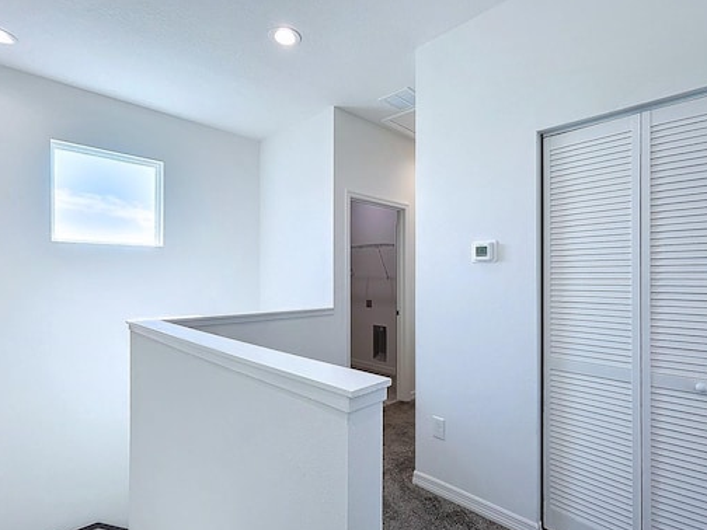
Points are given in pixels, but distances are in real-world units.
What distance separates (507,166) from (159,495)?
2354 millimetres

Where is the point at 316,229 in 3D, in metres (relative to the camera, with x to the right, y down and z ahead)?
(-0.34, -0.33, 3.54)

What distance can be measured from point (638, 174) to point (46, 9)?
3.14 m

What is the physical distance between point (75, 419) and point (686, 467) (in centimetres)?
391

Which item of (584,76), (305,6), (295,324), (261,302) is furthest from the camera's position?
(261,302)

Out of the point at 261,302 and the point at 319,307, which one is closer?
the point at 319,307

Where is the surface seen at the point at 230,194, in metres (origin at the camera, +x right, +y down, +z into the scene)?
(-1.29, -0.74, 4.06)

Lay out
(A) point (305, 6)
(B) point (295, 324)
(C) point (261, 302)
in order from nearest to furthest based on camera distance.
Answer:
(A) point (305, 6)
(B) point (295, 324)
(C) point (261, 302)

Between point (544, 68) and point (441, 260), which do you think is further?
point (441, 260)

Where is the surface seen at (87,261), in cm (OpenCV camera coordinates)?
(-218, -2, 318)

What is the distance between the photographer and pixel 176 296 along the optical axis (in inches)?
144

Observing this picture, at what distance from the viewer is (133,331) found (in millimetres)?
2031

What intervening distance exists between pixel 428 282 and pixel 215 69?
7.12 feet

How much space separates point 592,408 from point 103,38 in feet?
11.4

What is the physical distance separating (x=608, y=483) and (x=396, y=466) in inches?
51.9

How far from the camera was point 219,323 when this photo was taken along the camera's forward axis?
2.41m

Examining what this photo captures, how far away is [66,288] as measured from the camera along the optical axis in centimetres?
306

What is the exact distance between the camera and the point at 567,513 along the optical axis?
171cm

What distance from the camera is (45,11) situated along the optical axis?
2.22m

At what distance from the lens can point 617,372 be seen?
5.24 feet

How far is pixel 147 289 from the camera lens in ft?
11.4

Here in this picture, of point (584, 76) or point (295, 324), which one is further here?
point (295, 324)

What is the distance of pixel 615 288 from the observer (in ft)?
5.31
